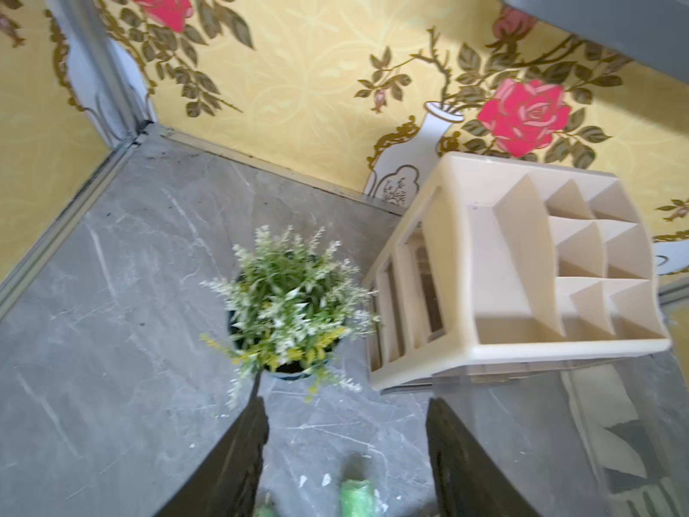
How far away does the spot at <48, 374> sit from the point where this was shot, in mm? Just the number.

350

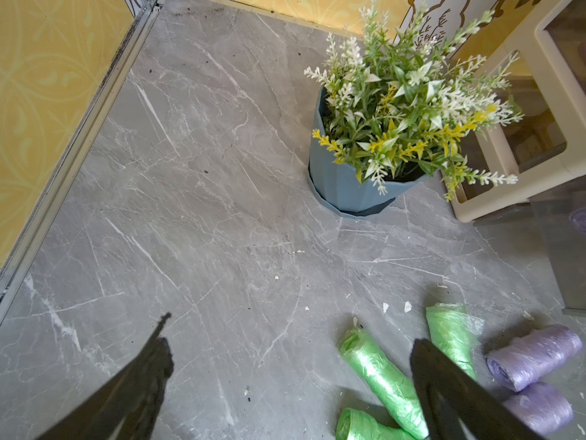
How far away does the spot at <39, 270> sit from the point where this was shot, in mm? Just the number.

272

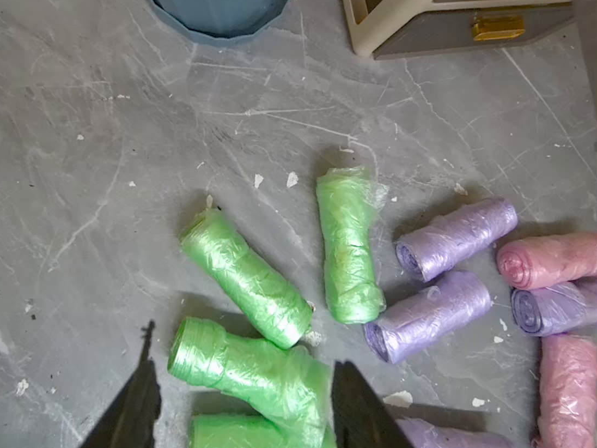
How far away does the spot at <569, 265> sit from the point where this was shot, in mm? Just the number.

363

